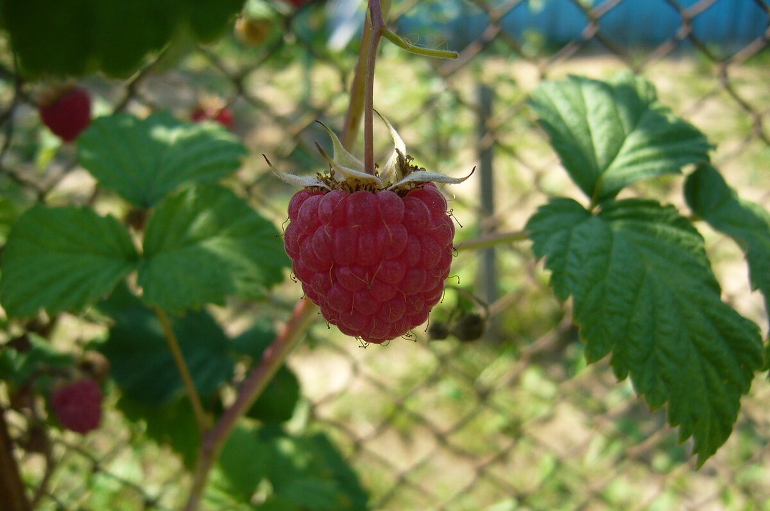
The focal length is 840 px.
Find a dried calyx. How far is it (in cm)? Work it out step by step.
Pixel: (358, 175)
Edges: (270, 169), (472, 171)
Size in the image = √((472 − 270)² + (171 − 169)²) = 202 px
Physical size ≈ 2.4 cm
Depth = focal length × physical size / size in the image = 840 × 2.4 / 202 = 10.0 cm
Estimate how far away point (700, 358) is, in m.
0.118
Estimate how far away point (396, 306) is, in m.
0.104
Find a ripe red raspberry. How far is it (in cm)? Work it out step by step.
Pixel: (370, 243)
Edges: (327, 127), (389, 338)
Size in the image = √((389 − 327)² + (338 − 127)²) = 220 px
Physical size ≈ 2.7 cm
Depth = focal length × physical size / size in the image = 840 × 2.7 / 220 = 10.3 cm
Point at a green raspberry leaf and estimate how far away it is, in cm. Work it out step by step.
Pixel: (615, 133)
Edges: (531, 106), (707, 159)
Size in the image = √((707 − 531)² + (159 − 106)²) = 184 px
Physical size ≈ 3.1 cm
Depth = focal length × physical size / size in the image = 840 × 3.1 / 184 = 14.2 cm
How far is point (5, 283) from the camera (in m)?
0.128
